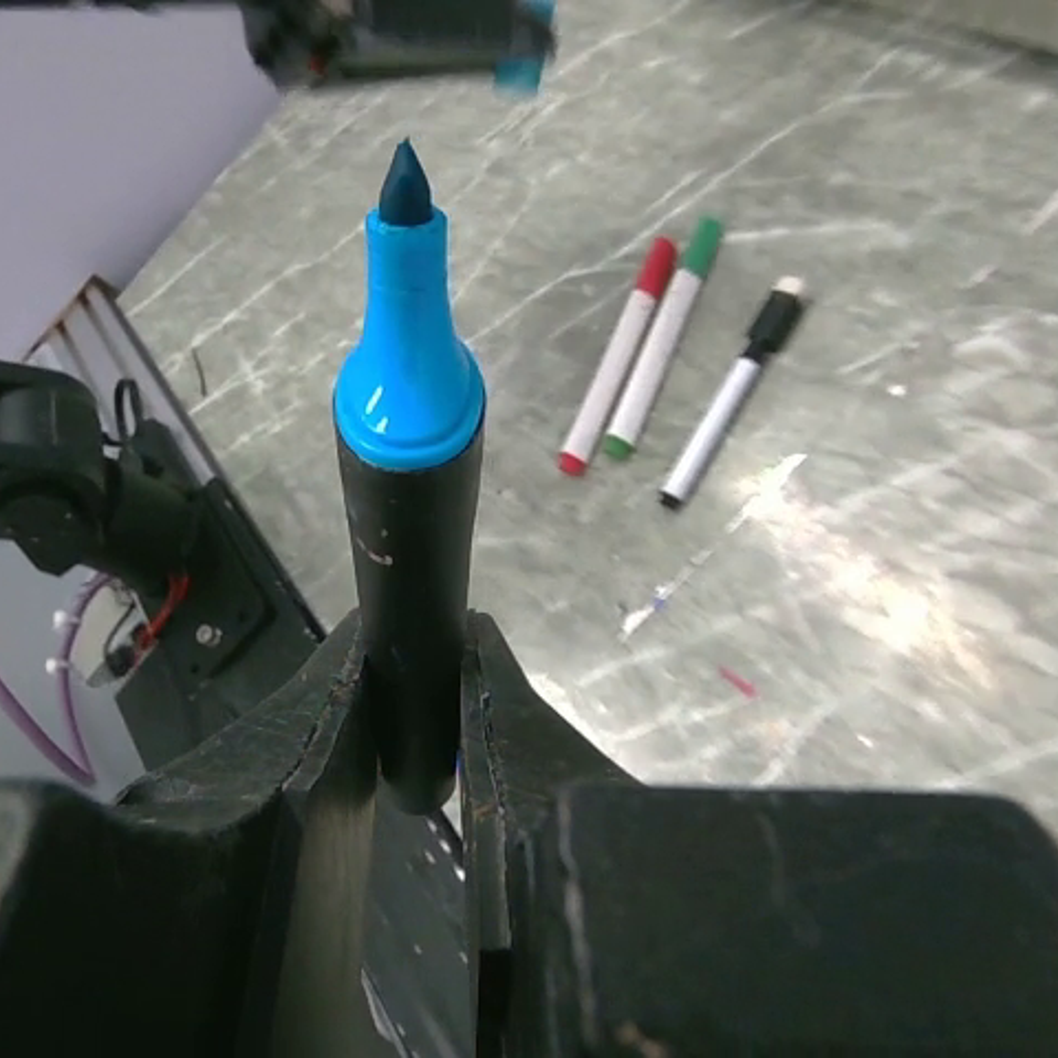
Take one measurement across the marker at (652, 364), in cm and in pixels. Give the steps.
Actual span ~ 12.3 cm
Endpoints: (613, 457), (714, 219)
Span in the image = sqrt((714 - 613)**2 + (457 - 219)**2) = 259 px
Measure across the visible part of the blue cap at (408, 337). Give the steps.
Actual span ~ 2.4 cm
Endpoints: (408, 228), (408, 470)
Span in the image = 470 - 228 = 242 px
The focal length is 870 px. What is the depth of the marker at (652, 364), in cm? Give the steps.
Distance from the camera = focal length * actual span / span in the image = 870 * 12.3 / 259 = 41.3 cm
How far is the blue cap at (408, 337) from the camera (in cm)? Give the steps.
Distance from the camera = focal length * actual span / span in the image = 870 * 2.4 / 242 = 8.6 cm
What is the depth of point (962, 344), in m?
0.33
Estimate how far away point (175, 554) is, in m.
0.50
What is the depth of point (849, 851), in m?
0.03
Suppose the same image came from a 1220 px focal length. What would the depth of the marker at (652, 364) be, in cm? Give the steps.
Distance from the camera = focal length * actual span / span in the image = 1220 * 12.3 / 259 = 57.9 cm
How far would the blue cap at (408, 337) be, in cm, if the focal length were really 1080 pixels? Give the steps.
Distance from the camera = focal length * actual span / span in the image = 1080 * 2.4 / 242 = 10.7 cm
